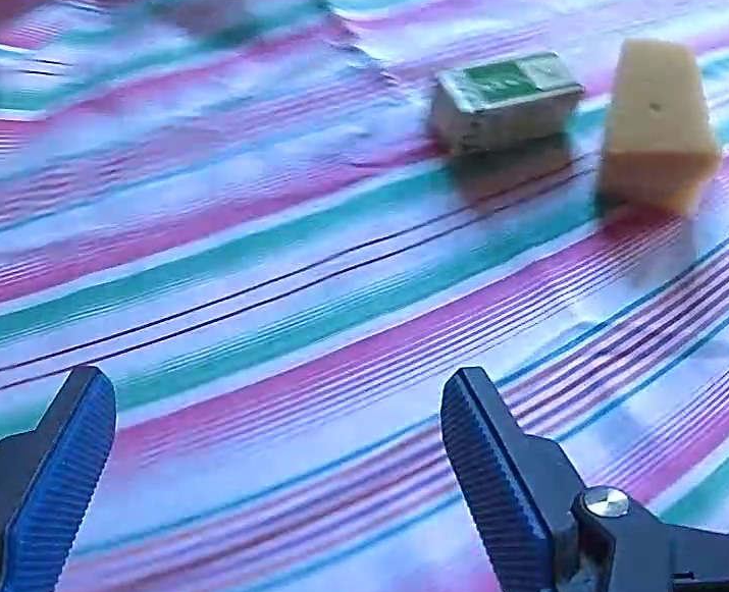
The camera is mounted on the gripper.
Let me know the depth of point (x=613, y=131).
25.0 cm
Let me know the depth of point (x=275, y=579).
18.6 cm
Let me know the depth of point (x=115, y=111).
28.7 cm
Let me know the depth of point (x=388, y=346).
23.5 cm
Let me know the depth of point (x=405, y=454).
21.4 cm
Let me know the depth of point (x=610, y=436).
22.0 cm
